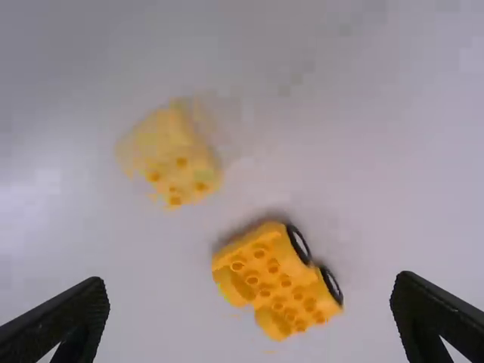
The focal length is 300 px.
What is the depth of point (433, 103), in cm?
15.6
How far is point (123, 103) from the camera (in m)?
0.15
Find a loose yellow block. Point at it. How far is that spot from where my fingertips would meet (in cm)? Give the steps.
Where the fingertips would meet: at (250, 291), depth ≈ 9.5 cm
Loose yellow block: at (174, 156), depth ≈ 15.2 cm
Forward = object depth - fingertip depth = 15.2 - 9.5 = 5.7 cm
Right of the fingertips ≈ -3.9 cm
Down from the fingertips ≈ -4.9 cm
Straight-line distance = √(forward² + right² + down²) = √(5.7² + (-3.9)² + (-4.9)²) = 8.5 cm
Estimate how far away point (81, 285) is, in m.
0.08
